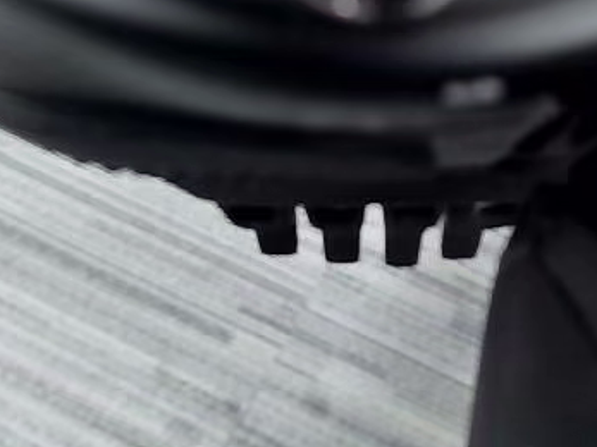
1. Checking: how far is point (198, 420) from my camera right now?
18.9 inches
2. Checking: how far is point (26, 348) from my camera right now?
20.3 inches
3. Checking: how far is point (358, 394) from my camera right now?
19.2 inches
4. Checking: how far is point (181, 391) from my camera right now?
19.4 inches
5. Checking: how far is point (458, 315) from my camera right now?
20.7 inches
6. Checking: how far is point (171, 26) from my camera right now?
1.7 inches
